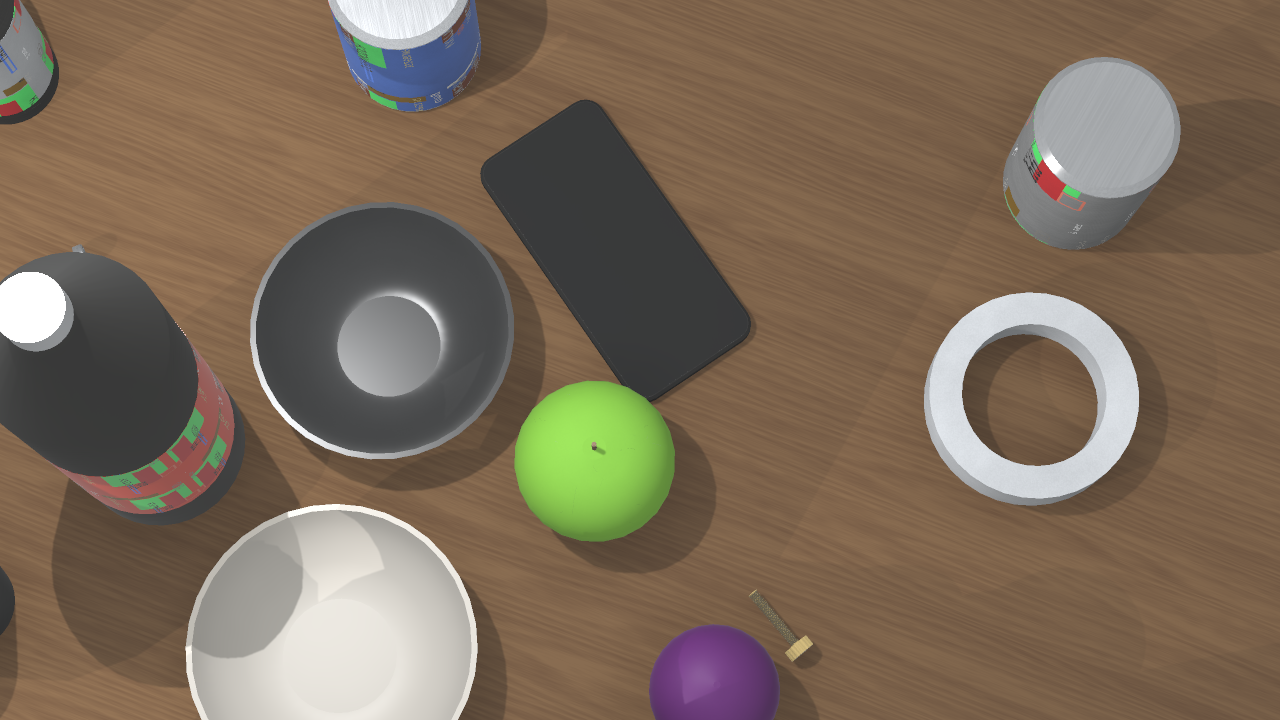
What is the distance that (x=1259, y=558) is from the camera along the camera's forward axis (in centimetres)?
132.3

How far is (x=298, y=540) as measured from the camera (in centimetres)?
129.5

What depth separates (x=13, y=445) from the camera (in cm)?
132.8

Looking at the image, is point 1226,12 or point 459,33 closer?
point 459,33

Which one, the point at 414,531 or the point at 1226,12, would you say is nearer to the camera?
the point at 414,531

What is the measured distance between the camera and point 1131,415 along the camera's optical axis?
131.3 cm

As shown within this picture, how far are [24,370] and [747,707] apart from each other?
0.40m

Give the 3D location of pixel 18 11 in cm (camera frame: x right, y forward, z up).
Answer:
(-31.7, 127.7, 17.8)

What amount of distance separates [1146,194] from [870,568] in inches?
9.49

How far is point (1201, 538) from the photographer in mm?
1324

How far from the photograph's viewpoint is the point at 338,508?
1280 millimetres

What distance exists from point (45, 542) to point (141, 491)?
0.13 meters

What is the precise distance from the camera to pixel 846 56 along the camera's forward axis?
4.524 feet

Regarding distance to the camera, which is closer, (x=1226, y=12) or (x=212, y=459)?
(x=212, y=459)

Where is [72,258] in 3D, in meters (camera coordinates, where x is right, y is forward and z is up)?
(-0.249, 1.099, 0.045)

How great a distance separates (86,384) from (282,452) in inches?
10.60

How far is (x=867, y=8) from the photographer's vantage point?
1.39 meters
